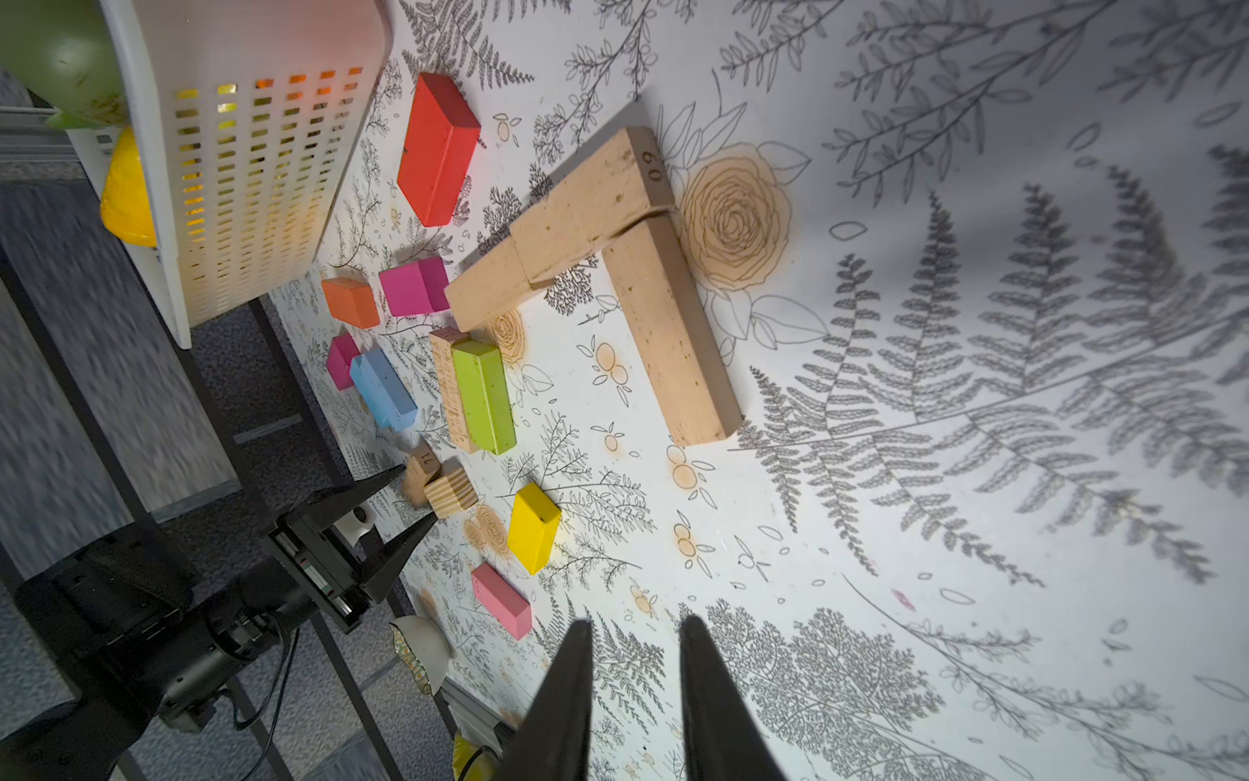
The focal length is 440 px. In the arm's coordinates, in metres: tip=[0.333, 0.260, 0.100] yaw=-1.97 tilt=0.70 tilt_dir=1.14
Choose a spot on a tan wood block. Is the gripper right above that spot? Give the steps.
Tan wood block: pixel (644, 258)
Where the gripper would land: (794, 458)
Error right in the picture ≈ -0.056 m
Error up in the picture ≈ 0.061 m
Picture right, in the arm's axes = (cos(yaw), sin(yaw)) = (cos(-1.97), sin(-1.97)) = (-0.389, -0.921)
Picture up, in the arm's axes = (-sin(yaw), cos(yaw)) = (0.921, -0.389)
Move = error right × picture right + error up × picture up = -0.056 × (-0.389, -0.921) + 0.061 × (0.921, -0.389) = (0.078, 0.028) m
Goal = tip + move = (0.333, 0.260) + (0.078, 0.028) = (0.411, 0.288) m
Distance to move = √(0.078² + 0.028²) = 0.083 m
Lined up (within 0.02 m)? 0.083 ≥ 0.02, so no
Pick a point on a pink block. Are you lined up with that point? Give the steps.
Pink block: pixel (496, 595)
Where the gripper would land: (794, 458)
Error right in the picture ≈ -0.203 m
Error up in the picture ≈ -0.202 m
Picture right, in the arm's axes = (cos(yaw), sin(yaw)) = (cos(-1.97), sin(-1.97)) = (-0.389, -0.921)
Picture up, in the arm's axes = (-sin(yaw), cos(yaw)) = (0.921, -0.389)
Move = error right × picture right + error up × picture up = -0.203 × (-0.389, -0.921) + (-0.202) × (0.921, -0.389) = (-0.107, 0.266) m
Goal = tip + move = (0.333, 0.260) + (-0.107, 0.266) = (0.226, 0.526) m
Distance to move = √((-0.107)² + 0.266²) = 0.287 m
Lined up (within 0.02 m)? 0.287 ≥ 0.02, so no
